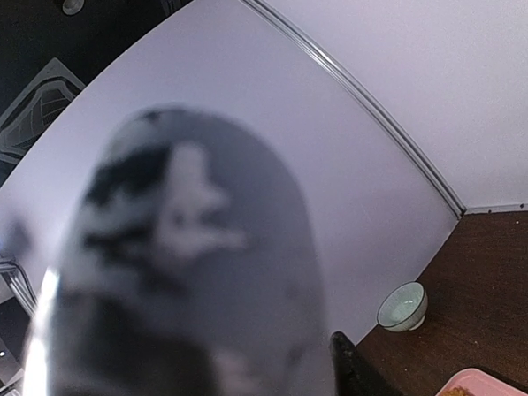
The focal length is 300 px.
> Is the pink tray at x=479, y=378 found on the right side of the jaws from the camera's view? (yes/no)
Yes
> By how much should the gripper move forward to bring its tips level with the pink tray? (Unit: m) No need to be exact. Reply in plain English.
0.08 metres along the approach axis.
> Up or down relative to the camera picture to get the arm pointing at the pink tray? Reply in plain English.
Down from the camera's view.
